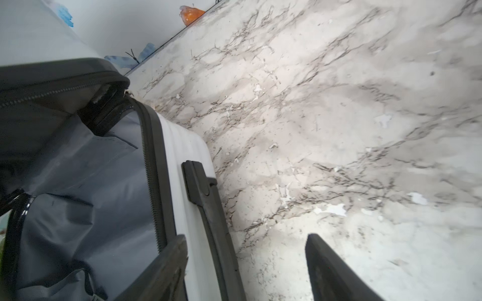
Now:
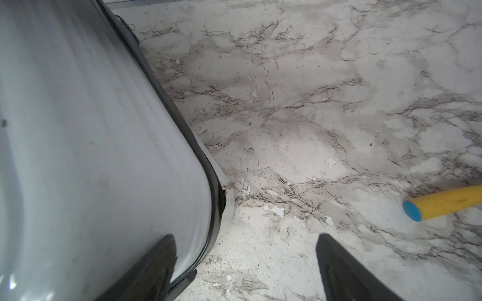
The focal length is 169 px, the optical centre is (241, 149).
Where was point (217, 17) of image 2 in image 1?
[200, 40]
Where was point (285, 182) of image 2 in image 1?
[331, 169]
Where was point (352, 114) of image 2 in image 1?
[384, 51]
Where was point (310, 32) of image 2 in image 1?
out of view
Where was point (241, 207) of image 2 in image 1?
[286, 220]
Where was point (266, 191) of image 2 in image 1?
[311, 189]
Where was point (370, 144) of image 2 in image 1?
[431, 74]
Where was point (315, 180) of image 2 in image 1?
[371, 152]
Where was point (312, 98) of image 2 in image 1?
[325, 60]
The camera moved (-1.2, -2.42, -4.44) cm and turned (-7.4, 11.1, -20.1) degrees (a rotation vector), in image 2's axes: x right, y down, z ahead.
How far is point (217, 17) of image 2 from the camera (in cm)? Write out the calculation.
Same point in image 1: (200, 40)
Lens distortion: small, but non-square pixels can throw off triangulation
Depth by eye ≈ 34.1 cm
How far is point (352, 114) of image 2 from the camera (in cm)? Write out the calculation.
Same point in image 1: (384, 51)
Lens distortion: small, but non-square pixels can throw off triangulation
Depth by eye ≈ 26.0 cm
